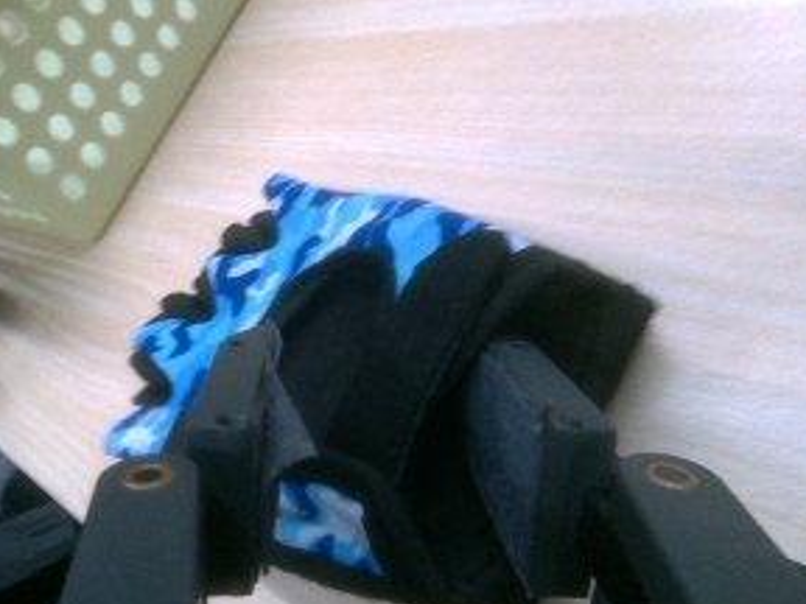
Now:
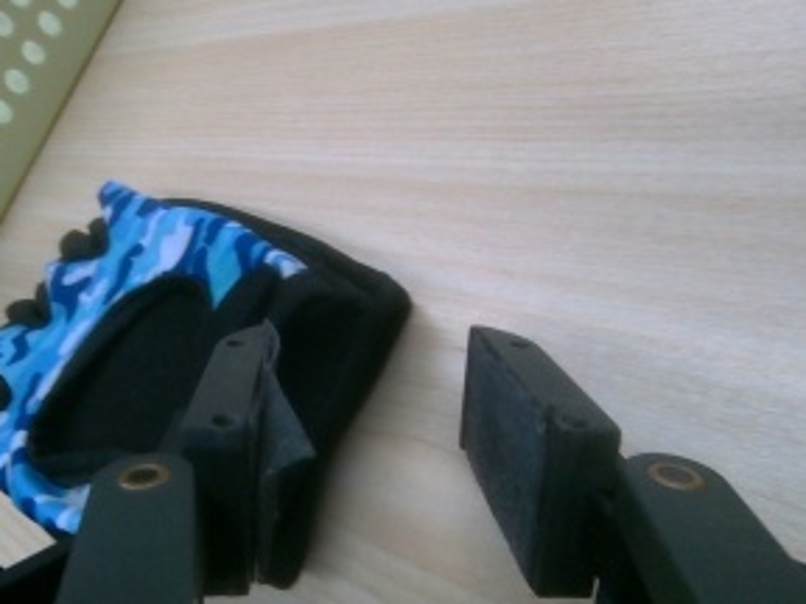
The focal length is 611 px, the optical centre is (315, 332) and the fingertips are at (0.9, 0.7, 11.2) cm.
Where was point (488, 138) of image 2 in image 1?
[728, 148]
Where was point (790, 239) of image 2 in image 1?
out of view
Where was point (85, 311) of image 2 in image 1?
[255, 305]
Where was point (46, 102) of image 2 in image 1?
[175, 86]
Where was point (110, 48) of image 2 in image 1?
[242, 37]
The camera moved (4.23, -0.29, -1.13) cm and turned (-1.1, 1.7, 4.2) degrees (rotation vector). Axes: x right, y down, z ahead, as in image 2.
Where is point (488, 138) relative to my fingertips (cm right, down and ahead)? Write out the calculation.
Same point in image 1: (728, 148)
Lens distortion: small
Without the rotation = (728, 148) rotated by (1.1, -1.7, -4.2) degrees = (690, 110)
Disparity in x = 690 - 488 = 202 px
Pixels from centre = 690 - 315 = 375 px
Depth = (focal length · move right - pixels from centre · move ahead) / disparity = (611 · 4.23 - 375 · (-1.13)) / 202 = (2584.53 - (-423.75)) / 202 = 3008.28 / 202 = 14.9 cm
Right of the camera = (x - centre x) · depth / focal length = (488 - 315) · 14.9 / 611 = 4.2 cm
Down from the camera = (y - centre y) · depth / focal length = (138 - 332) · 14.9 / 611 = -4.7 cm
From the fingertips = (right, down, depth) - fingertips = (4.2, -4.7, 14.9) - (0.9, 0.7, 11.2) = (3.3, -5.4, 3.7) cm
Is that point where the fingertips would close? no
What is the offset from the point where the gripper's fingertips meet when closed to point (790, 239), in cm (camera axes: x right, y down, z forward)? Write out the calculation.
Same point in image 1: out of view, so can't triangulate
Estimated depth ≈ 10.5 cm
Right of the camera = (x - centre x) · depth / focal length = (790 - 315) · 10.5 / 611 = 8.2 cm
Down from the camera = (y - centre y) · depth / focal length = (239 - 332) · 10.5 / 611 = -1.6 cm
From the fingertips = (right, down, depth) - fingertips = (8.2, -1.6, 10.5) - (0.9, 0.7, 11.2) = (7.3, -2.3, -0.7) cm
Is that point where the fingertips would close? no
